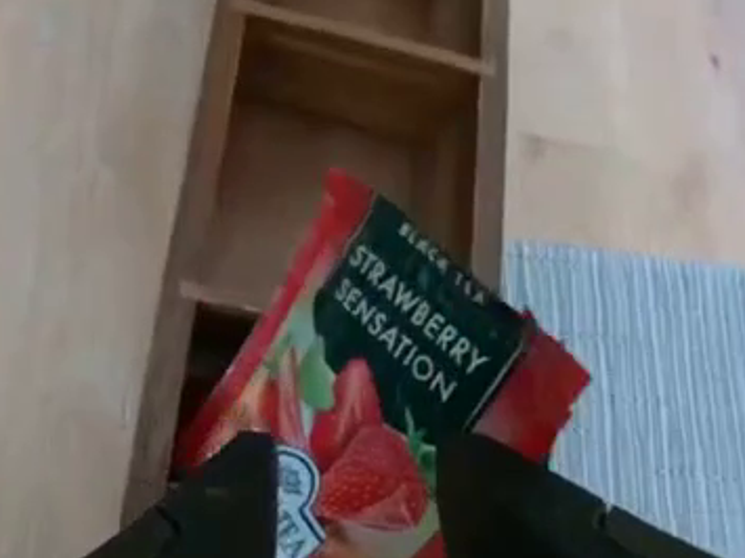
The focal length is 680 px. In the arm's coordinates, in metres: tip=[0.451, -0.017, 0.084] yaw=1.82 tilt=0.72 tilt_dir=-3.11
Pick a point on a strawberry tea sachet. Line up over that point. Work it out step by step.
Strawberry tea sachet: pixel (382, 399)
Going straight down, the gripper lands at: (336, 460)
Offset right in the picture: about 0.008 m
Offset up in the picture: about 0.010 m
Picture right, in the arm's axes = (cos(yaw), sin(yaw)) = (cos(1.82), sin(1.82)) = (-0.247, 0.969)
Picture up, in the arm's axes = (-sin(yaw), cos(yaw)) = (-0.969, -0.247)
Move = offset right * picture right + offset up * picture up = 0.008 * (-0.247, 0.969) + 0.010 * (-0.969, -0.247) = (-0.012, 0.005) m
Target = tip + move = (0.451, -0.017) + (-0.012, 0.005) = (0.439, -0.012) m
Distance to move = sqrt((-0.012)^2 + 0.005^2) = 0.013 m
Already lined up (within 0.02 m)? 0.013 < 0.02, so yes
